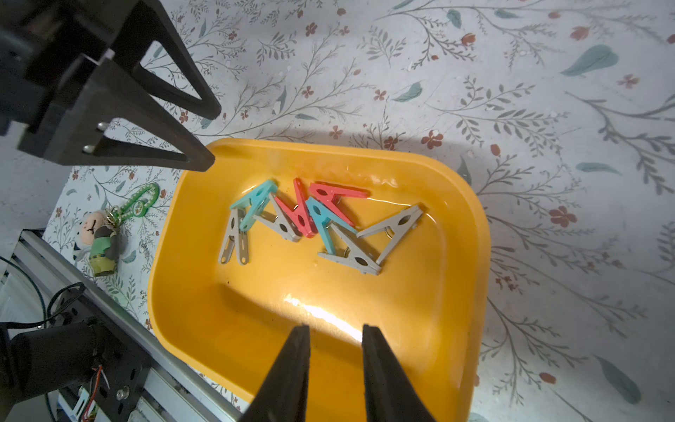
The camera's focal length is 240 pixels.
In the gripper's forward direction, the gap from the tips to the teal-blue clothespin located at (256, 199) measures 6.2 in.
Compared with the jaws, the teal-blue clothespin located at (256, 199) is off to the left.
